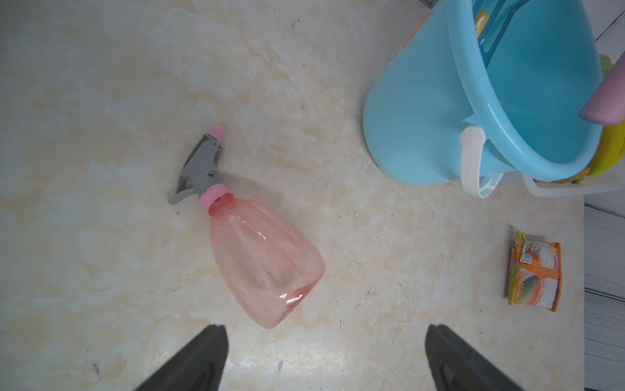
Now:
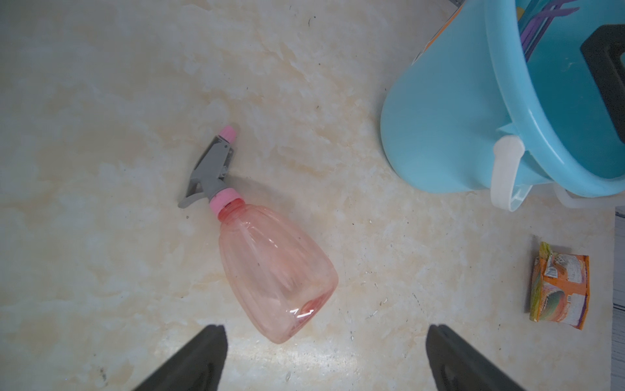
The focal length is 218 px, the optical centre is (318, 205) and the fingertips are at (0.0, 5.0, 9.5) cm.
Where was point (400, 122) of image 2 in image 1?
[380, 118]
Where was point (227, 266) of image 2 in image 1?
[218, 259]
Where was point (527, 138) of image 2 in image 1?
[487, 128]
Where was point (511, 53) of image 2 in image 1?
[470, 50]
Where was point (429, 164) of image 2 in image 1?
[408, 157]
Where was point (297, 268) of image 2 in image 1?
[287, 260]
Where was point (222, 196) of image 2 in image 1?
[212, 191]
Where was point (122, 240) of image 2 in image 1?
[113, 237]
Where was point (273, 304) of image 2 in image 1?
[265, 295]
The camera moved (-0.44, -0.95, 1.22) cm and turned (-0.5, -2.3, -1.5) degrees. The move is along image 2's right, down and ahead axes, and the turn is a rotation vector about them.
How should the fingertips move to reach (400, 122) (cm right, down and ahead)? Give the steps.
Same point in image 1: (380, 118)
Lens distortion: small
With the camera's turn undone = (380, 118) rotated by (0.5, 2.3, 1.5) degrees = (392, 116)
Parallax in x = 392 − 400 = -8 px, too small to triangulate
Depth by eye ≈ 25.2 cm
Right of the camera ≈ 9.4 cm
Down from the camera ≈ -9.0 cm
From the fingertips = (right, down, depth) − fingertips = (9.4, -9.0, 25.2) − (0.0, 5.0, 9.5) = (9.4, -14.0, 15.7) cm
Would closing now pinch that exact spot? no
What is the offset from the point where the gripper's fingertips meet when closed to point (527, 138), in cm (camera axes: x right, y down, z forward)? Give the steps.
Same point in image 1: (487, 128)
Lens distortion: small
With the camera's turn undone = (487, 128) rotated by (0.5, 2.3, 1.5) degrees = (504, 128)
Parallax in x = 504 − 527 = -23 px
Pixels from centre = 504 − 318 = 186 px
Depth = (focal length × move right − pixels from centre × move ahead) ÷ parallax = (218 × (-0.44) − 186 × 1.22) ÷ (-23) = (-95.92 − 226.92) ÷ (-23) = -322.84 ÷ (-23) = 14.0 cm
Right of the camera ≈ 13.4 cm
Down from the camera ≈ -4.1 cm
From the fingertips = (right, down, depth) − fingertips = (13.4, -4.1, 14.0) − (0.0, 5.0, 9.5) = (13.4, -9.1, 4.5) cm
Would closing now pinch that exact spot? no
